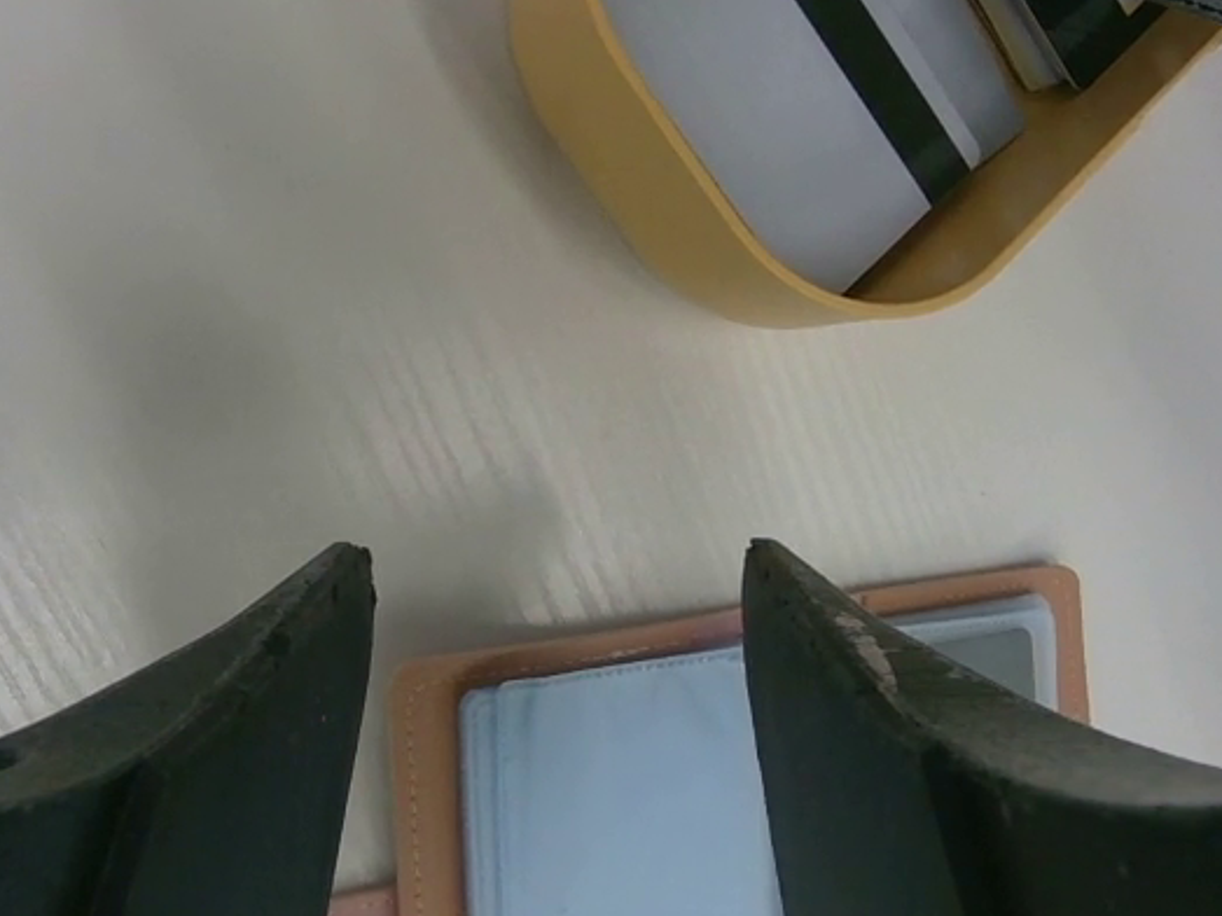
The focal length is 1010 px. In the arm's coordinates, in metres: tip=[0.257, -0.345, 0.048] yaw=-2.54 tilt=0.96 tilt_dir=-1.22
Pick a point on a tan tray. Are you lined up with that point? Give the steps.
Tan tray: at (431, 683)
Going straight down, the gripper lands at: (484, 549)
Offset right in the picture ≈ -0.011 m
Offset up in the picture ≈ -0.023 m
Picture right, in the arm's axes = (cos(yaw), sin(yaw)) = (cos(-2.54), sin(-2.54)) = (-0.824, -0.566)
Picture up, in the arm's axes = (-sin(yaw), cos(yaw)) = (0.566, -0.824)
Move = offset right × picture right + offset up × picture up = -0.011 × (-0.824, -0.566) + (-0.023) × (0.566, -0.824) = (-0.004, 0.025) m
Target = tip + move = (0.257, -0.345) + (-0.004, 0.025) = (0.253, -0.320) m
Length of the move = √((-0.004)² + 0.025²) = 0.025 m
Lined up (within 0.02 m)? 0.025 ≥ 0.02, so no
